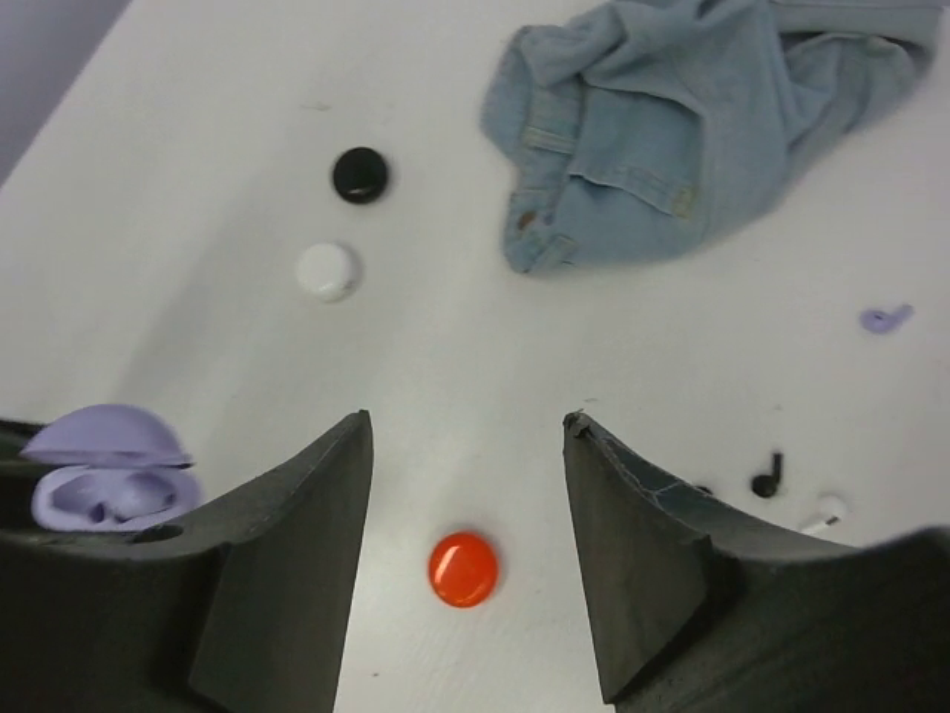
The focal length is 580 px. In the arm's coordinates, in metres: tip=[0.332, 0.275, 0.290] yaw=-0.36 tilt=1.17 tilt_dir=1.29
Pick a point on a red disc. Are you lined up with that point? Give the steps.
Red disc: at (463, 563)
Spot straight below the gripper: (541, 483)
Error right in the image ≈ -0.053 m
Error up in the image ≈ -0.053 m
Image right, in the arm's axes = (cos(yaw), sin(yaw)) = (cos(-0.36), sin(-0.36)) = (0.936, -0.352)
Image up, in the arm's axes = (-sin(yaw), cos(yaw)) = (0.352, 0.936)
Move = error right * image right + error up * image up = -0.053 * (0.936, -0.352) + (-0.053) * (0.352, 0.936) = (-0.068, -0.031) m
New position = tip + move = (0.332, 0.275) + (-0.068, -0.031) = (0.264, 0.244) m
Distance to move = sqrt((-0.068)^2 + (-0.031)^2) = 0.075 m
Lined up (within 0.02 m)? 0.075 >= 0.02, so no
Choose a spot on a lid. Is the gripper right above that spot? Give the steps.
Lid: at (107, 434)
Spot straight below the gripper: (541, 483)
Error right in the image ≈ -0.116 m
Error up in the image ≈ 0.002 m
Image right, in the arm's axes = (cos(yaw), sin(yaw)) = (cos(-0.36), sin(-0.36)) = (0.936, -0.352)
Image up, in the arm's axes = (-sin(yaw), cos(yaw)) = (0.352, 0.936)
Move = error right * image right + error up * image up = -0.116 * (0.936, -0.352) + 0.002 * (0.352, 0.936) = (-0.108, 0.043) m
New position = tip + move = (0.332, 0.275) + (-0.108, 0.043) = (0.224, 0.318) m
Distance to move = sqrt((-0.108)^2 + 0.043^2) = 0.116 m
Lined up (within 0.02 m)? 0.116 >= 0.02, so no
